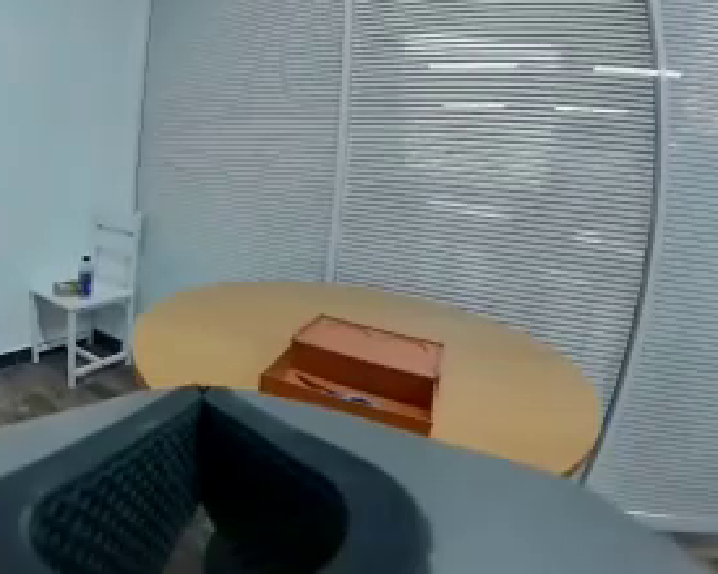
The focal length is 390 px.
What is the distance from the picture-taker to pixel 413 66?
137.4 cm

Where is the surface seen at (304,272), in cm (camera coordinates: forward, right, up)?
(165.4, -22.2, 5.7)

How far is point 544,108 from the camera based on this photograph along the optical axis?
131.1 centimetres

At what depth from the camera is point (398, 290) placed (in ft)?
5.143

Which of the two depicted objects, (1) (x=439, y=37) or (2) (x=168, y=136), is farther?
(2) (x=168, y=136)

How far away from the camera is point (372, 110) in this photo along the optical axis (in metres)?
1.446

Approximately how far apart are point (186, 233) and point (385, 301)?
1.042m

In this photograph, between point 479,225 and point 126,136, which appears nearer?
point 479,225

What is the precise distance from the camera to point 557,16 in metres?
1.221

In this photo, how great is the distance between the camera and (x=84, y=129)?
1.635 meters

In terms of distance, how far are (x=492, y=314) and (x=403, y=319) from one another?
48.9 cm

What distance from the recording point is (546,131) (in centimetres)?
132.7

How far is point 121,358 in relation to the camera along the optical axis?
192.2 cm

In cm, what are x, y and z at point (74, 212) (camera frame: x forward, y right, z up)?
(171.7, -150.7, 35.6)

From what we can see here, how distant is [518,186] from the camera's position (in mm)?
1390

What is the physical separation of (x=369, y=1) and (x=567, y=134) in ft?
2.908

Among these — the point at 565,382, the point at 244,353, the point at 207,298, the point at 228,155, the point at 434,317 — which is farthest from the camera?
the point at 228,155

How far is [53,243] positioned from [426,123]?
189.6cm

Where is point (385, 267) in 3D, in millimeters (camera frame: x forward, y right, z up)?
(1560, 100, 73)

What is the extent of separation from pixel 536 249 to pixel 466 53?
0.726 m

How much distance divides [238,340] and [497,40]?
1.328 meters

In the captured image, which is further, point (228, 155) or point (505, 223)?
point (228, 155)

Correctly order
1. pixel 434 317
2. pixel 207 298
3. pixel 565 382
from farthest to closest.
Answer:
pixel 434 317 → pixel 207 298 → pixel 565 382
